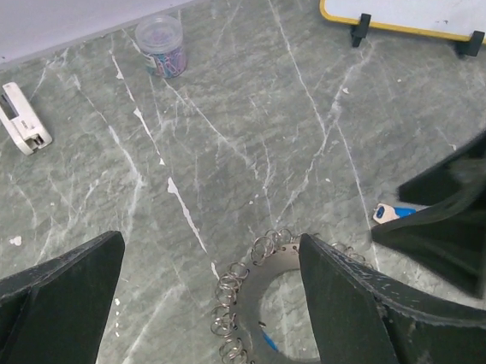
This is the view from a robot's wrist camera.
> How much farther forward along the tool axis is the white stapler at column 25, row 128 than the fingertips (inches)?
9.2 in
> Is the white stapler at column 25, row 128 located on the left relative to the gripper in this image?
Yes
